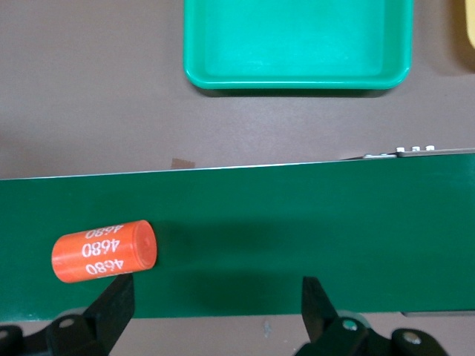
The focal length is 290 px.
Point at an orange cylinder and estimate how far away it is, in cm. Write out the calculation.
Position in the image: (104, 250)
Opposite edges: (99, 228), (108, 276)
Apparent span = √((108 - 99)² + (276 - 228)²) = 49 px
Real span ≈ 4.3 cm
Distance = focal length · real span / apparent span = 290 · 4.3 / 49 = 25.4 cm
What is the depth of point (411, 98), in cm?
33.6
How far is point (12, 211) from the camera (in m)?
0.293
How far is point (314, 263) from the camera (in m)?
0.279
